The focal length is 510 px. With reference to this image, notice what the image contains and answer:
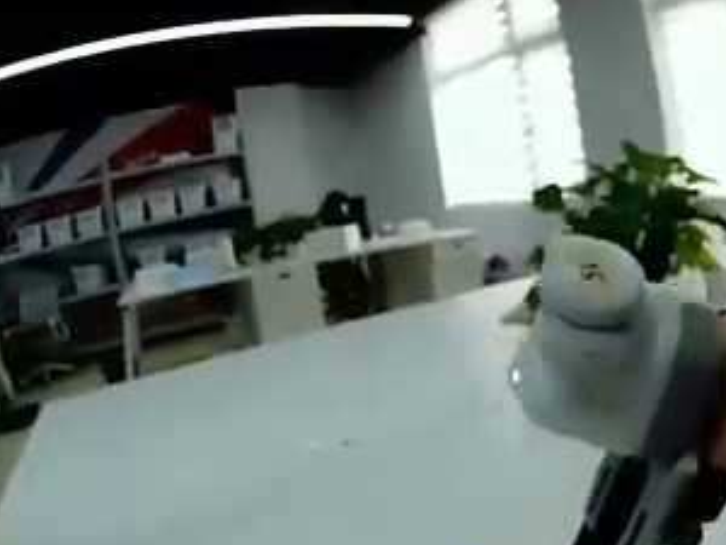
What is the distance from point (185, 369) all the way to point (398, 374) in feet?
1.652

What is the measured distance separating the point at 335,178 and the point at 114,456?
5.312 meters

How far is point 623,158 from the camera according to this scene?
2618 mm

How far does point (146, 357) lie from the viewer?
4.170 metres

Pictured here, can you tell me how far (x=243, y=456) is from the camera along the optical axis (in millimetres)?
615

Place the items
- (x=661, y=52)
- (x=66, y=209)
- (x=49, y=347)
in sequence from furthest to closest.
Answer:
(x=66, y=209), (x=49, y=347), (x=661, y=52)

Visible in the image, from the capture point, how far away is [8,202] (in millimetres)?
4467

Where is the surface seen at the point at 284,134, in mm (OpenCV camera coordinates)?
(-875, -1572, 5608)

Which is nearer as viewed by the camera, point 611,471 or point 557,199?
point 611,471

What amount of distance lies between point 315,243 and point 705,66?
253.9cm

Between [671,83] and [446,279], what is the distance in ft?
6.329

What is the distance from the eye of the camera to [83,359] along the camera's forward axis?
450.2 centimetres

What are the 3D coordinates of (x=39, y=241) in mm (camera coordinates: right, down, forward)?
(-3365, -449, 4606)

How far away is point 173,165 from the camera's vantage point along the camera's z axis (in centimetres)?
514.6

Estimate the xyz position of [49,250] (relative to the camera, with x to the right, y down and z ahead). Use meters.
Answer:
(-3.268, -0.340, 4.659)

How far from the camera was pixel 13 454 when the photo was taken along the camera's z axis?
2621 mm

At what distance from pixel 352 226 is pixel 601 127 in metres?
1.718

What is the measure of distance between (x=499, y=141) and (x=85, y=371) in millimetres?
4009

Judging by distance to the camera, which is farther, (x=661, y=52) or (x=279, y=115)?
(x=279, y=115)

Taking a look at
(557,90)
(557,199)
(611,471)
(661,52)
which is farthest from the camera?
(557,90)

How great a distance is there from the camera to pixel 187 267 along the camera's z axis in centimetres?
343.9

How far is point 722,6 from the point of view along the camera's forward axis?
1750 mm
